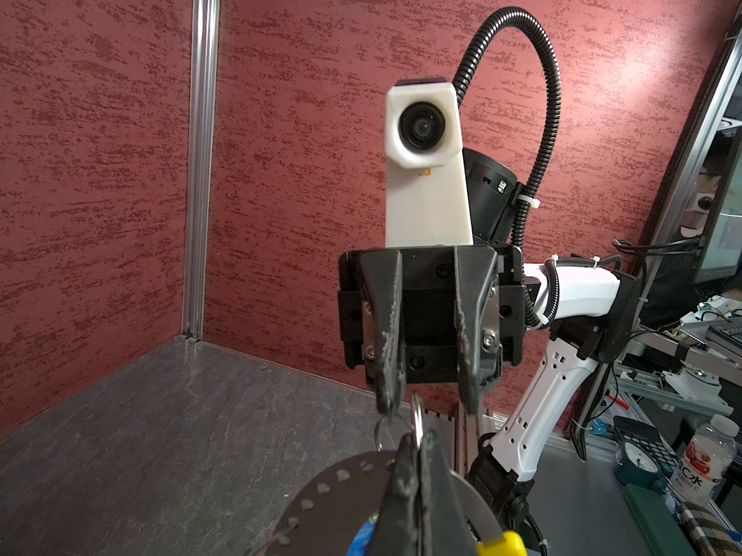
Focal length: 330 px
Query: Figure out the length of the bottle seen at column 708, row 458.
1. 4 inches
2. 7 inches
Result: 2.
Query: Checking: how far is the bottle seen at column 708, row 458 from my camera right now?
1. 7 inches
2. 26 inches
3. 13 inches
4. 3 inches
Result: 2.
